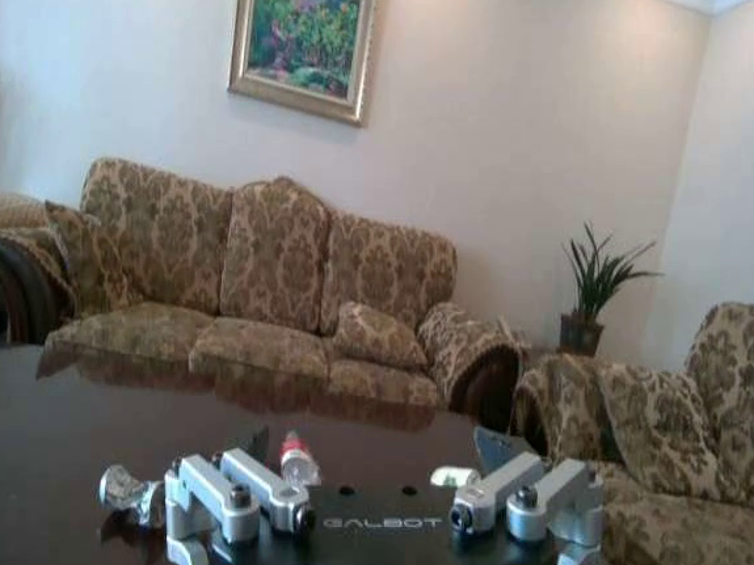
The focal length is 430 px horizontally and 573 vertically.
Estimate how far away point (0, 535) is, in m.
0.64
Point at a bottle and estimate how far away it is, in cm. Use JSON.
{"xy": [294, 447], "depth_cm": 91.5}
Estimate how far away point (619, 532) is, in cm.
128.2
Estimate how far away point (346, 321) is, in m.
2.12
